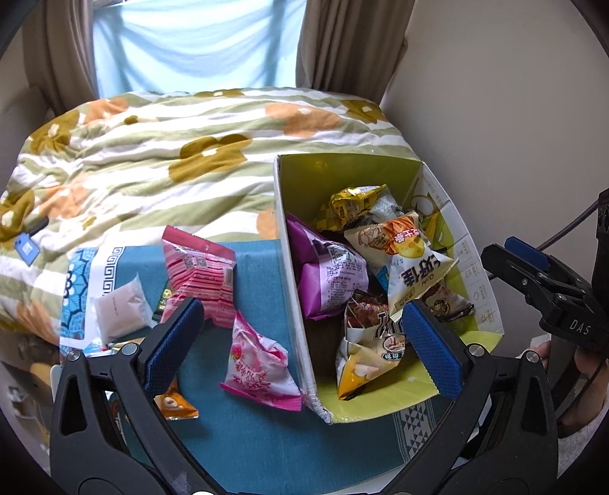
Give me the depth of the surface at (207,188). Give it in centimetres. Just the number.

58.8

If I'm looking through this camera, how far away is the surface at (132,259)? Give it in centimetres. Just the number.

30.2

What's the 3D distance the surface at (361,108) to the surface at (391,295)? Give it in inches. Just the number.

41.0

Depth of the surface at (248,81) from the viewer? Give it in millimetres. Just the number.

1120

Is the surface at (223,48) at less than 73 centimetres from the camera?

No

